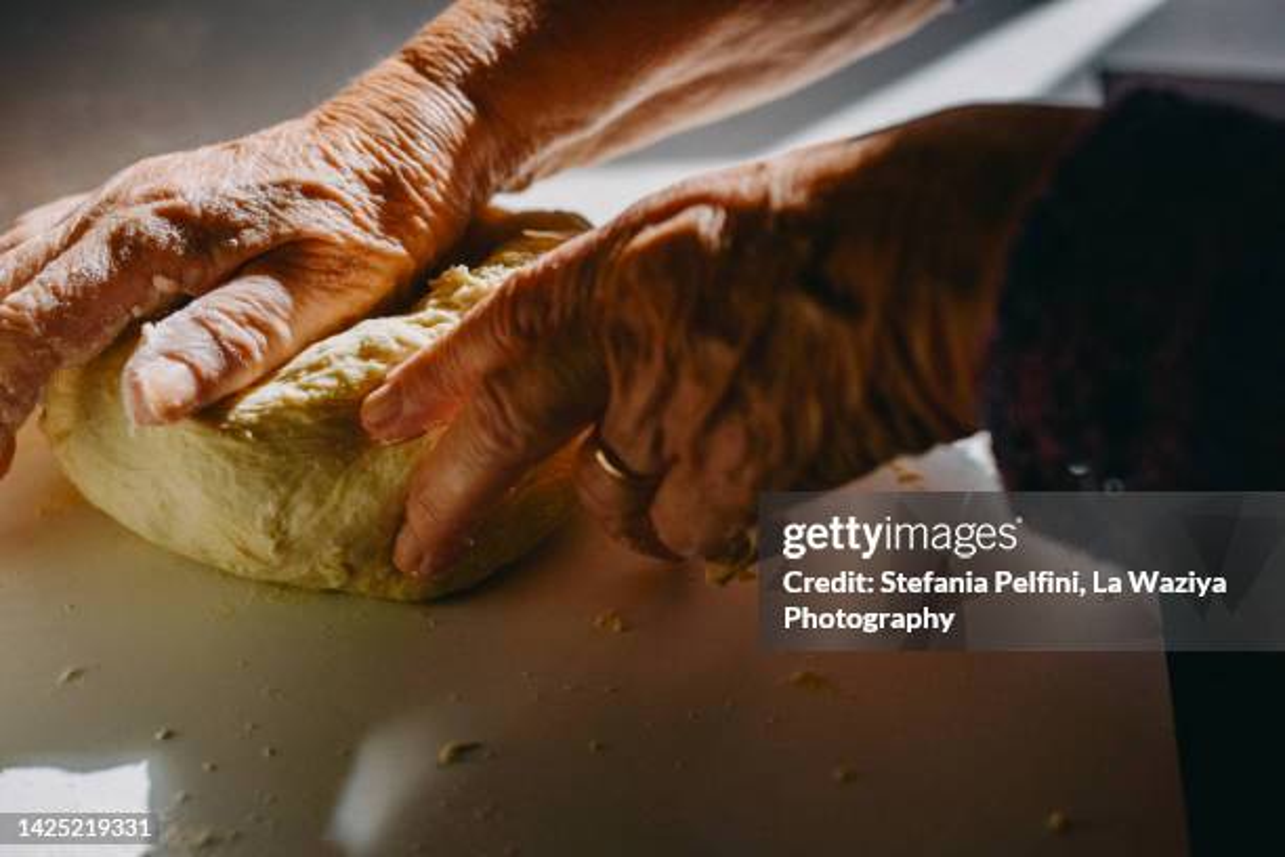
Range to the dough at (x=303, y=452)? Roughly 59.3 cm
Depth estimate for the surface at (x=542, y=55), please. Roughly 68.0 cm
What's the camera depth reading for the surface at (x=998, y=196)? Roughly 46.4 cm
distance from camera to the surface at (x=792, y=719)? Roughly 56.5 cm
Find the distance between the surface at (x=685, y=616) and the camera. Roughly 61.0 cm
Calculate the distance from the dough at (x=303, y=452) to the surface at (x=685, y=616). Roughly 15.2 cm
